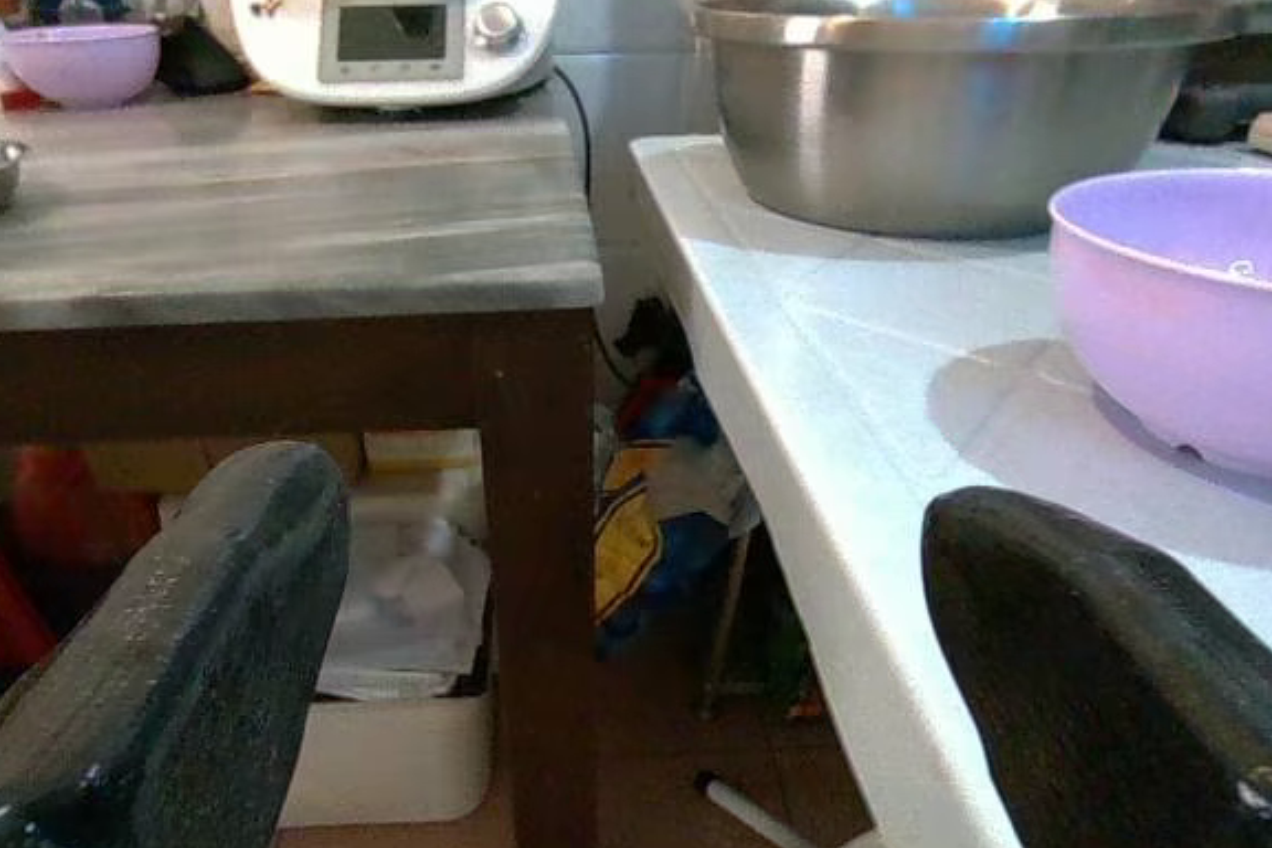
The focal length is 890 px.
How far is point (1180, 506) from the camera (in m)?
0.239
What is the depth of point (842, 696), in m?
0.215
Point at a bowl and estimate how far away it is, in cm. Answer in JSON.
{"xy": [1211, 308], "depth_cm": 21.3}
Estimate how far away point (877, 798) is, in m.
0.191
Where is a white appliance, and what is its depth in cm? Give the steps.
Location: (345, 25)
Edge pixels: (235, 14), (555, 14)
Span in the image = 555 − 235 = 320 px
Actual span ≈ 26.9 cm
Depth = focal length × actual span ÷ span in the image = 890 × 26.9 ÷ 320 = 74.8 cm
